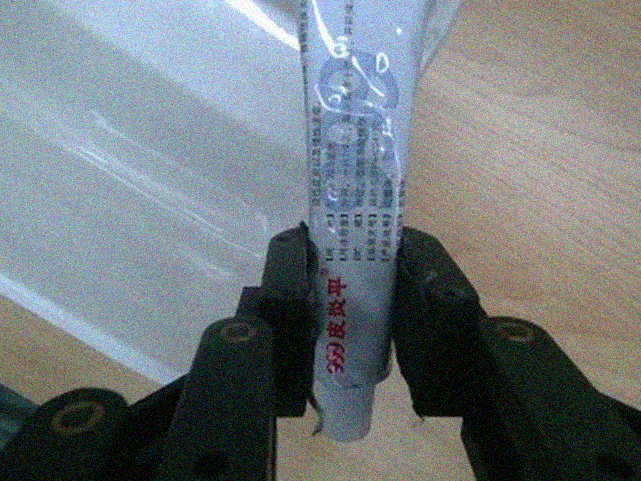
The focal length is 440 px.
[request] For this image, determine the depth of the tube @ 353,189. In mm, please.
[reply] 87
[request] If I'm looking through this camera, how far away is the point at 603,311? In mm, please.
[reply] 263
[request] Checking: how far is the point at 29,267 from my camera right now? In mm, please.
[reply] 163
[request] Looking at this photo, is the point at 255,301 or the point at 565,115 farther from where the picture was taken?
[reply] point at 565,115
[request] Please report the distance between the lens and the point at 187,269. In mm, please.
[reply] 255
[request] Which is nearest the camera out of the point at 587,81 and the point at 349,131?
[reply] point at 349,131
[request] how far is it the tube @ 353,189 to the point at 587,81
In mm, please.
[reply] 218
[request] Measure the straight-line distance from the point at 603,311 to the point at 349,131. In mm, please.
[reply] 252
